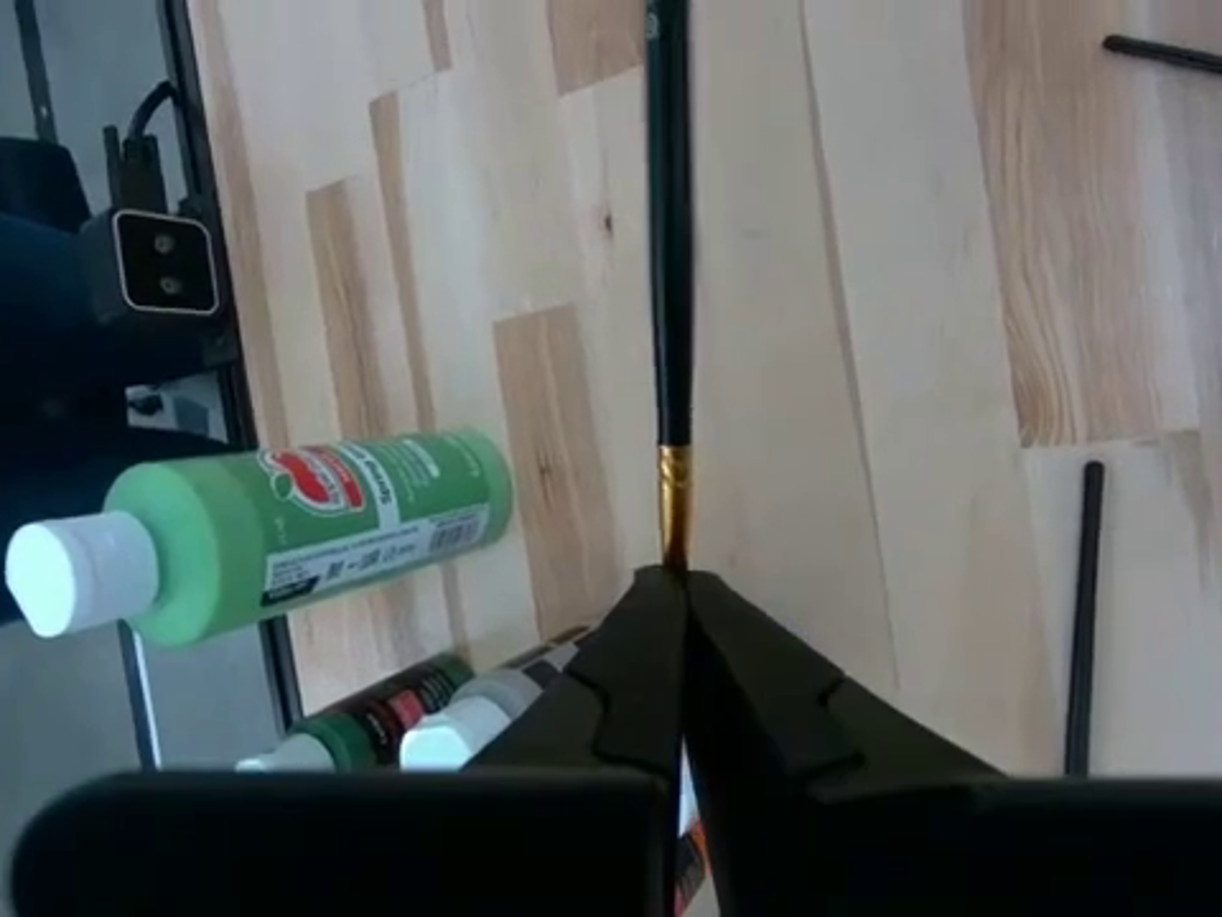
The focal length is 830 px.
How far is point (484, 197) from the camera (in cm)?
31.8
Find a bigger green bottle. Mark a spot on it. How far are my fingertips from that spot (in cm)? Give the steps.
Where the fingertips would meet: at (685, 605), depth ≈ 10.9 cm
Bigger green bottle: at (232, 536), depth ≈ 21.3 cm
Ahead = object depth − fingertip depth = 21.3 − 10.9 = 10.4 cm
Right of the fingertips ≈ -10.6 cm
Down from the fingertips ≈ 0.0 cm
Total distance = √(ahead² + right² + down²) = √(10.4² + (-10.6)² + 0.0²) = 14.8 cm
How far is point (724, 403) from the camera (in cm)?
28.2
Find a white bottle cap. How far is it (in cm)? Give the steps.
Location: (80, 561)
Edge pixels: (73, 519), (90, 625)
Span in the image = √((90 − 73)² + (625 − 519)²) = 107 px
Actual span ≈ 2.5 cm
Distance from the camera = focal length × actual span / span in the image = 830 × 2.5 / 107 = 19.4 cm
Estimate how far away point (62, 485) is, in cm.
78.9
